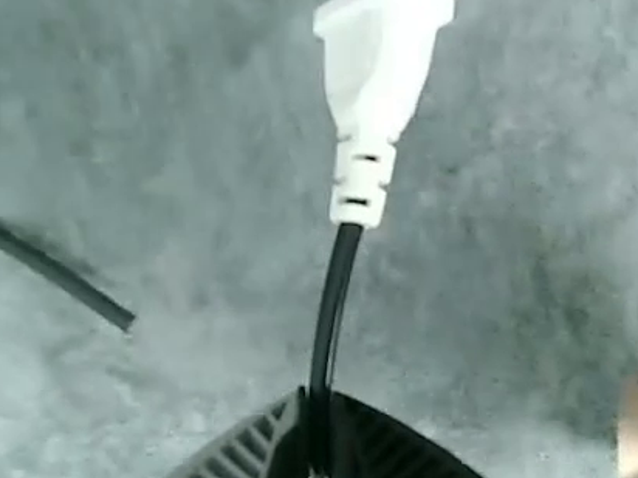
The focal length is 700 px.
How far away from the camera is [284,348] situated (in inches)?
7.34

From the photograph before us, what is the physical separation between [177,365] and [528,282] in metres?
0.096

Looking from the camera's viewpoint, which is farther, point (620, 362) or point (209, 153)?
point (620, 362)

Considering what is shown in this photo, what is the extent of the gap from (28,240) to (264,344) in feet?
0.201

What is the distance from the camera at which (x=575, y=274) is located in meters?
0.181

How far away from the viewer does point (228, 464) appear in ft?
0.339

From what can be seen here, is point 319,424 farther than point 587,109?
No

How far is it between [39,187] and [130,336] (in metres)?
0.042

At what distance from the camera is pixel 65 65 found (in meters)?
0.159

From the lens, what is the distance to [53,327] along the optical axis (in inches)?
7.15

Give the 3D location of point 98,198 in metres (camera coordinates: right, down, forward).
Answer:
(-0.051, -0.009, 0.170)

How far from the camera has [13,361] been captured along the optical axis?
0.605 ft

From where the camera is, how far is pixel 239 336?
185mm

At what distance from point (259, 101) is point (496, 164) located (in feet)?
0.191

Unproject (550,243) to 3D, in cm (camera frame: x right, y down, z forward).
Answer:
(6.0, 0.1, 17.8)

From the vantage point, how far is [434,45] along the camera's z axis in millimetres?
159

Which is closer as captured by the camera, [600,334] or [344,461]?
[344,461]
